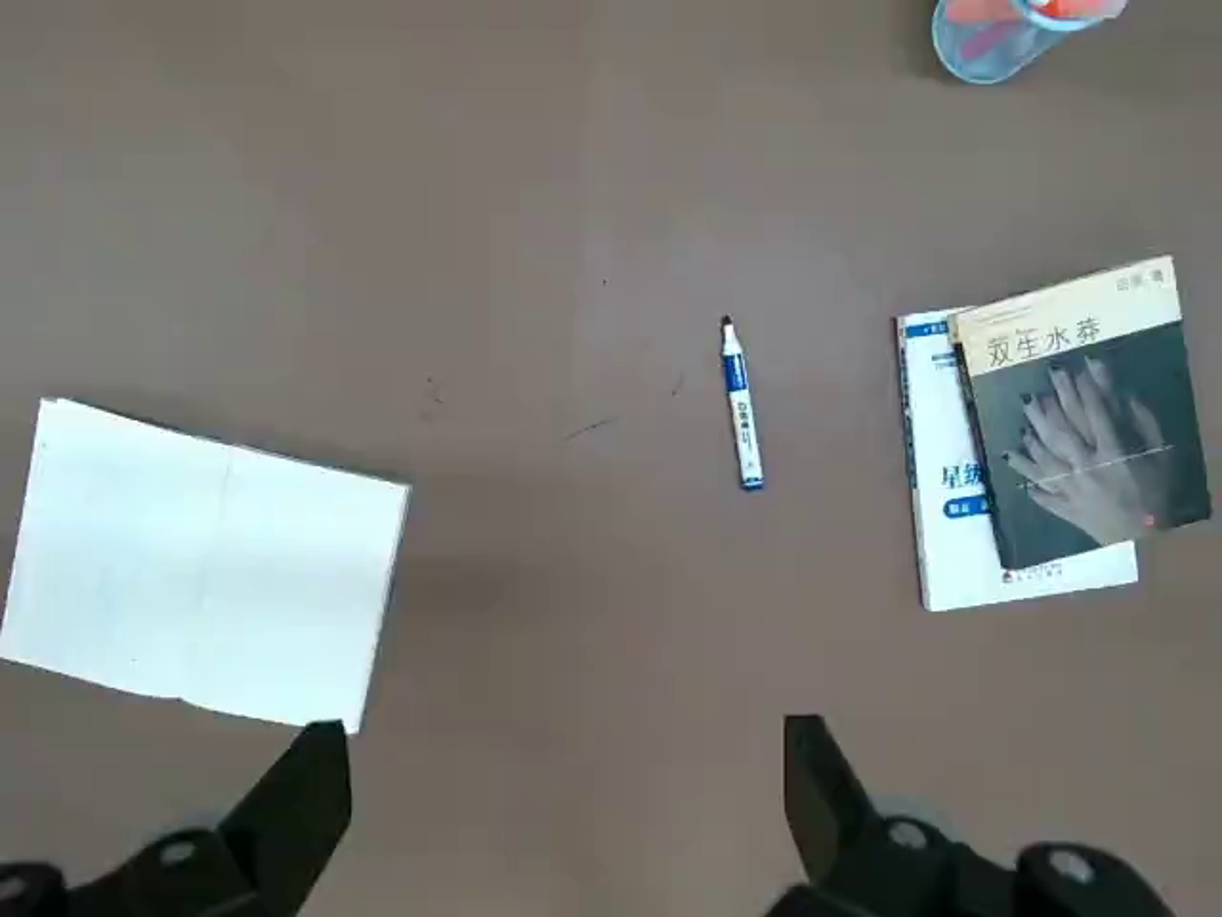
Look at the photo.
| the page at [302, 553] est. width | 137 mm |
| the page at [302, 553] measured length | 206 mm |
